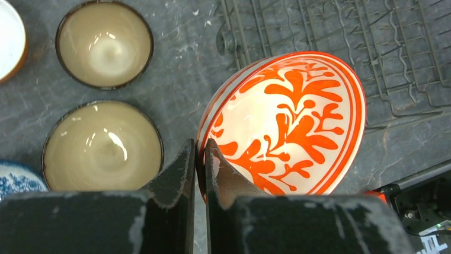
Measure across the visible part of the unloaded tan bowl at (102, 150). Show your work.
Real size ≈ 12.7 cm
Edge pixels: (44, 147), (162, 144)
Apparent size = √((162 − 44)² + (147 − 144)²) = 118 px
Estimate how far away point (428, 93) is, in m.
0.466
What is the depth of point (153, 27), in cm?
38.0
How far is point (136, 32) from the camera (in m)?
0.332
